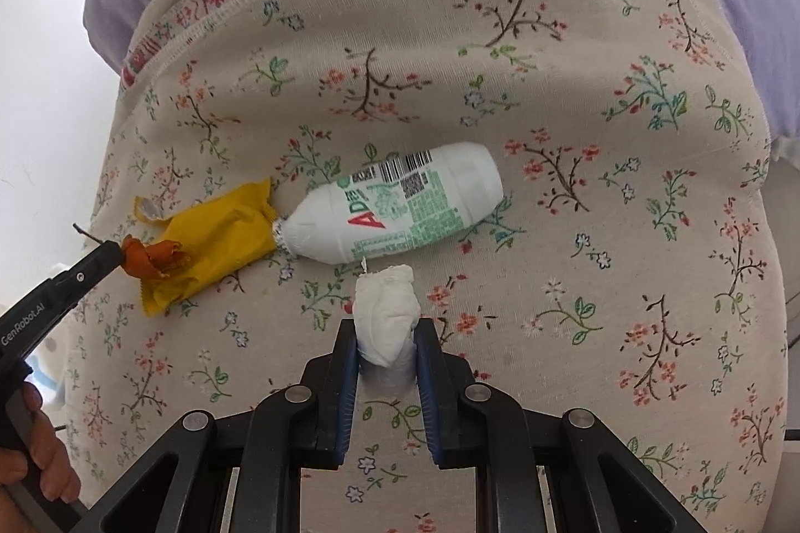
Prompt: Suppose someone exchanges the positions of the white tissue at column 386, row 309 and the yellow wrapper; where would the yellow wrapper sit relative to the white tissue in the photo, right or left?
Response: Right

Prompt: If the two objects were slid sideways until they lined up along the camera's line of sight, which would block the other from view, the white tissue or the yellow wrapper?
Response: The white tissue

Prompt: If both were the same real size, which would look bigger in the photo: the white tissue or the yellow wrapper?
Response: The white tissue

Prompt: An arrow in the image starts at the yellow wrapper and ends at the white tissue. Ignoring vertical movement, which way does it point, right or left?
Response: Right

